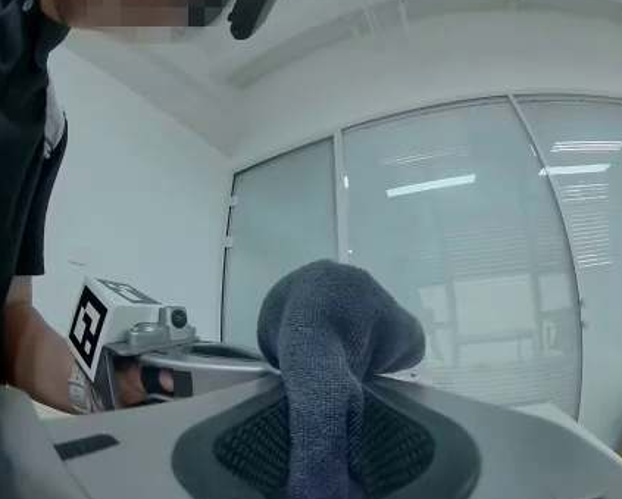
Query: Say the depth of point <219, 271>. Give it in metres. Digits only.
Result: 1.555
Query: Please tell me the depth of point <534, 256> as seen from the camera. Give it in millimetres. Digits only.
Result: 695
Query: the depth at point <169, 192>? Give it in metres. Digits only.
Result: 1.307
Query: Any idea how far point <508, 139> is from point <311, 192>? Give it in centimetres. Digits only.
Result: 114.8
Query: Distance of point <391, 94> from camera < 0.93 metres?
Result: No.
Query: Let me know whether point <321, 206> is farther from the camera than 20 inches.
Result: Yes.
